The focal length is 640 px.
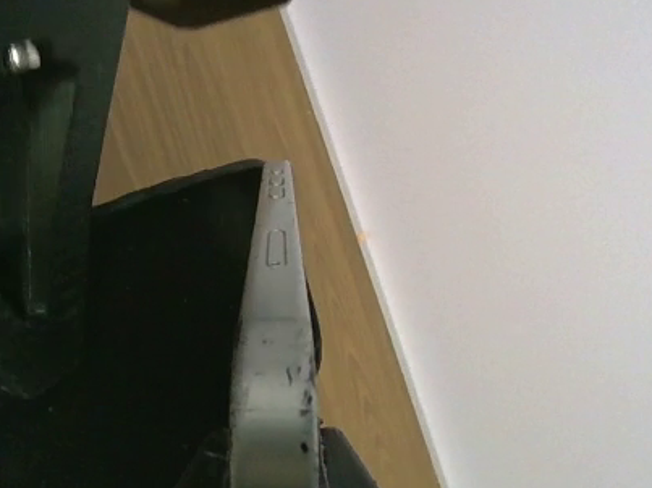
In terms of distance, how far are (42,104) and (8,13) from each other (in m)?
0.021

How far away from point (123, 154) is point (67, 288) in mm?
278

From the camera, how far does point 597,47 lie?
434 millimetres

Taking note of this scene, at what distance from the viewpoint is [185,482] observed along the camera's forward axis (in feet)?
0.244

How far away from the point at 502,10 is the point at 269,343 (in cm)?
45.2

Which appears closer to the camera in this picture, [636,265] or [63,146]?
[63,146]

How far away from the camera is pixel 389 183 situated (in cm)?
54.9

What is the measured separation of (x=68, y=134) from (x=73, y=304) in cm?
3.3

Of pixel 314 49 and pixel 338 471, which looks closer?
pixel 338 471

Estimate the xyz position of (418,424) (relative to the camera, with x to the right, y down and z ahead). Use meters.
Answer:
(0.077, 0.153, 0.545)

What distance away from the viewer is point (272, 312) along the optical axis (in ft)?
0.253

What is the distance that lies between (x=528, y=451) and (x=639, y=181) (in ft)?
0.758

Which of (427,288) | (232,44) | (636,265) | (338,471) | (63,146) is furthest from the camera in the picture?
(427,288)

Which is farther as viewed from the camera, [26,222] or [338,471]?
[26,222]

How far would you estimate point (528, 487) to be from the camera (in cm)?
53.0

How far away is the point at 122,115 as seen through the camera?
1.265ft

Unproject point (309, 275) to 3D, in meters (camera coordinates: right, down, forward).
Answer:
(-0.013, 0.024, 0.484)

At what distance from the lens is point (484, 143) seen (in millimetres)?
493

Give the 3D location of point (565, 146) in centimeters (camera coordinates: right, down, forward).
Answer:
(16.7, -6.9, 45.9)

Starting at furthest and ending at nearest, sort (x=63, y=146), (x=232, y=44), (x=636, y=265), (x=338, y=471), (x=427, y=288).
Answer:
(x=427, y=288), (x=232, y=44), (x=636, y=265), (x=63, y=146), (x=338, y=471)

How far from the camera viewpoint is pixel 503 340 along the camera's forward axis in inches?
20.33

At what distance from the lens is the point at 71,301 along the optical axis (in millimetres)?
120

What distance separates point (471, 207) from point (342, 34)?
185 millimetres
